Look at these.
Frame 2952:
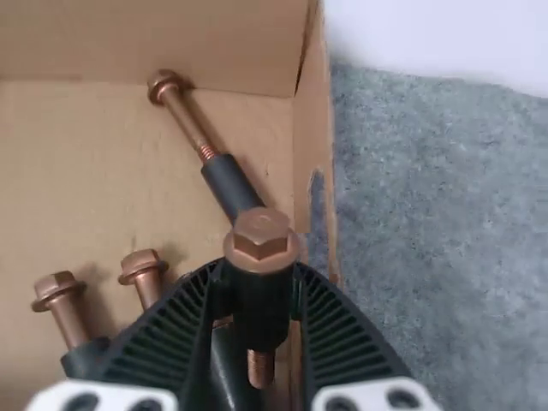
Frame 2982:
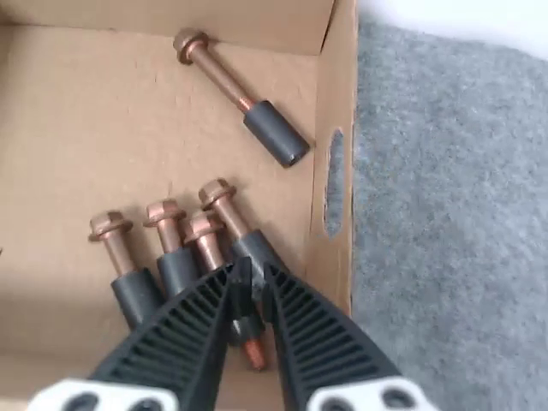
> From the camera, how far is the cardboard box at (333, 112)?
About 174 mm.
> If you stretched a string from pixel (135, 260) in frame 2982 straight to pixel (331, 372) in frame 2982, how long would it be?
About 129 mm.
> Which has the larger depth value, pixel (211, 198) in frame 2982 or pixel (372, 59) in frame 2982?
Pixel (372, 59) in frame 2982.
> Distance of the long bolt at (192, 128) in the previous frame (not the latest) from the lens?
About 186 mm.
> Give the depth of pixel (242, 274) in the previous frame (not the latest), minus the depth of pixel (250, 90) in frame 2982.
-105 mm.
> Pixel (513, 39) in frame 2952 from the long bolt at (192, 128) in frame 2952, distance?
About 177 mm.
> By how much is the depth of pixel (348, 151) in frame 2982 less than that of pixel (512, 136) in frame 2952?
77 mm.
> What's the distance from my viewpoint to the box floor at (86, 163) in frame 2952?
About 189 mm.
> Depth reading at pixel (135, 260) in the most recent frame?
About 186 mm.
